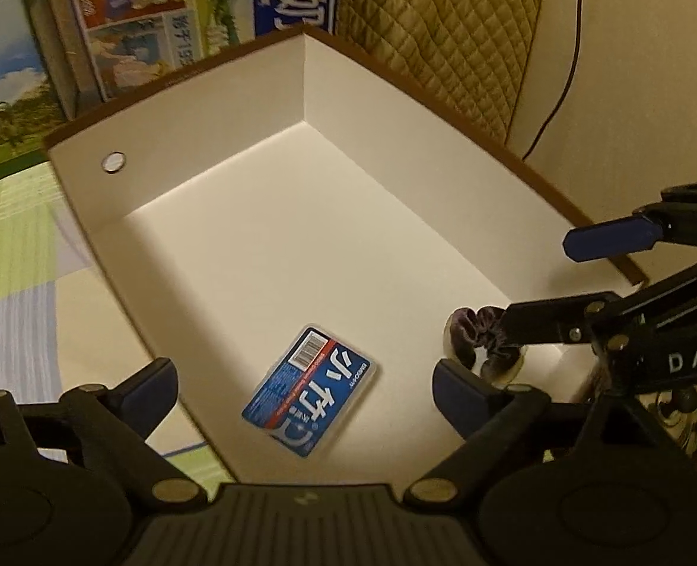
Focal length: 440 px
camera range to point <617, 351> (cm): 12.0
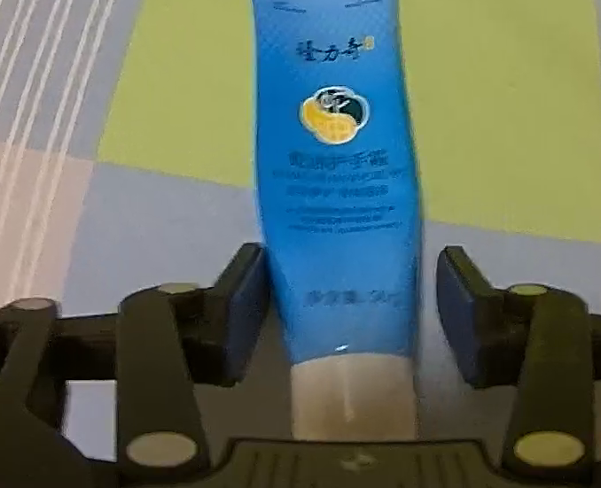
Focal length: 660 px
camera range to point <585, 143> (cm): 17.5
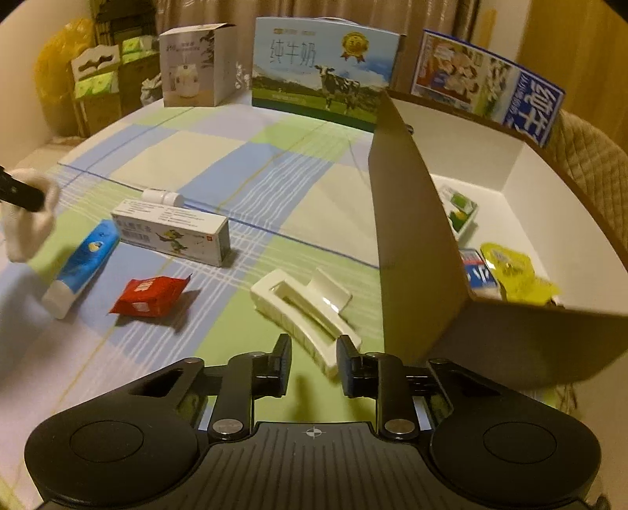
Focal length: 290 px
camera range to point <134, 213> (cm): 23.4
